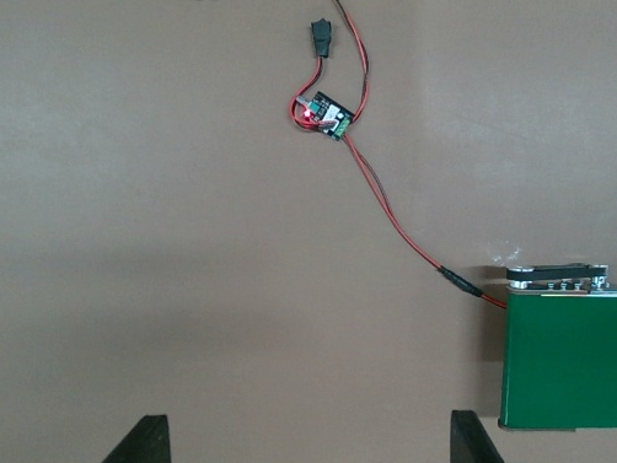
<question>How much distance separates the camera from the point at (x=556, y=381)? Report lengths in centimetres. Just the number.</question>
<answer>48.9</answer>
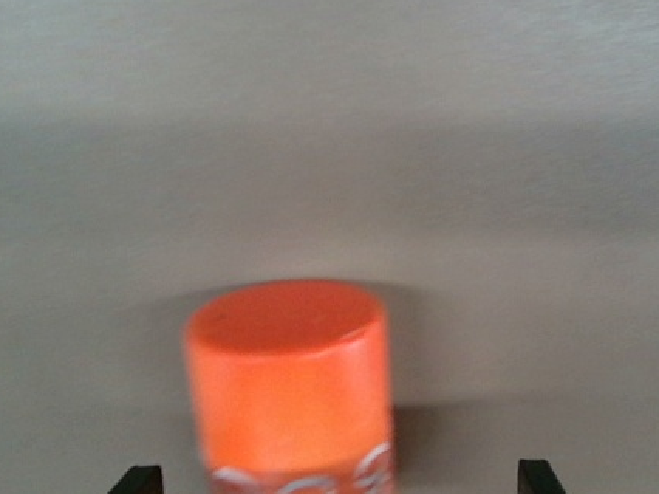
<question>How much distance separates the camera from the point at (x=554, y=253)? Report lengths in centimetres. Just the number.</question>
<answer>16.0</answer>
